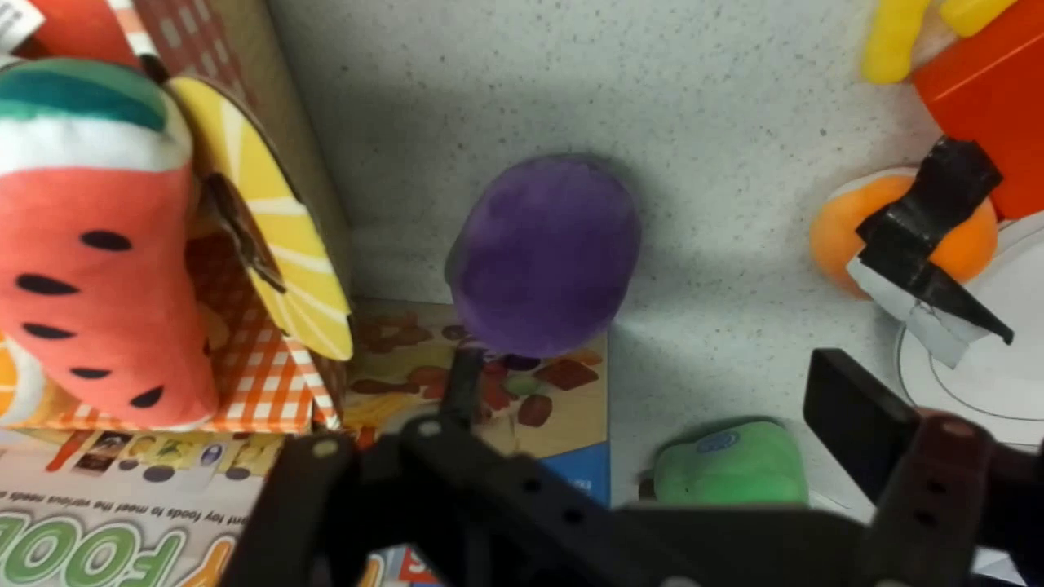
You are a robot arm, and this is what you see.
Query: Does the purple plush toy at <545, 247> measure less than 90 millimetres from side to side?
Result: yes
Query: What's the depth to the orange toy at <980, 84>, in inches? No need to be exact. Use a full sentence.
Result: The z-distance from the camera to the orange toy at <980, 84> is 7 inches.
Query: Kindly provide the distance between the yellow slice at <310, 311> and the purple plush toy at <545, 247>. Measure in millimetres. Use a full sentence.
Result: Going straight from the yellow slice at <310, 311> to the purple plush toy at <545, 247> covers 84 millimetres.
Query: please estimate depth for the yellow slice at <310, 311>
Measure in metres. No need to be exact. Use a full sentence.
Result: Seen from the camera, the yellow slice at <310, 311> lies at a depth of 0.15 metres.
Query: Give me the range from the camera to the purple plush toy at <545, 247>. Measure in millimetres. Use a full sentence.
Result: Measured from the camera, the purple plush toy at <545, 247> is 206 millimetres away.
